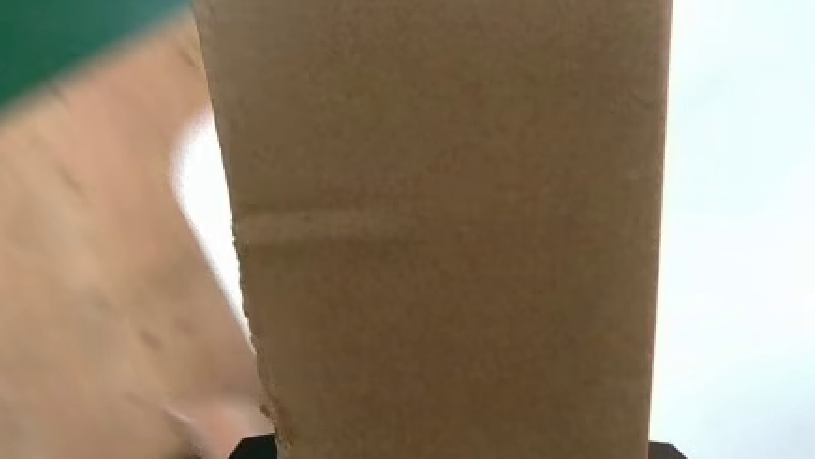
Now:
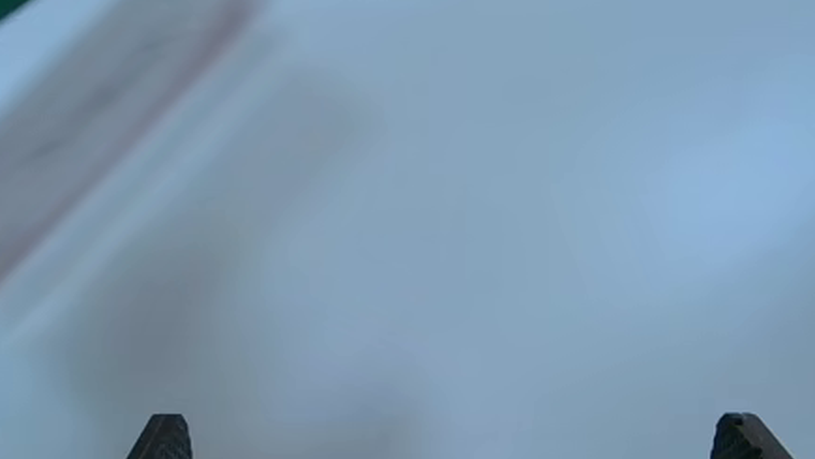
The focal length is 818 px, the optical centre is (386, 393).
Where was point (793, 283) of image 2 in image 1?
out of view
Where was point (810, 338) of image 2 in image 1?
out of view
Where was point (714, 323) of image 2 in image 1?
out of view
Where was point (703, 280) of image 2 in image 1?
out of view
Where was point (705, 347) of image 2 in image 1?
out of view
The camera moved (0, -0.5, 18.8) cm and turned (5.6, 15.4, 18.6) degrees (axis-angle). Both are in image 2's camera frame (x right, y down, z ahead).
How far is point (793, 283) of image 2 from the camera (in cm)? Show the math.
Same point in image 1: out of view, so can't triangulate
Depth: about 42.1 cm
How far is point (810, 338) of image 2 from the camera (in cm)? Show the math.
Same point in image 1: out of view, so can't triangulate
Depth: about 42.3 cm
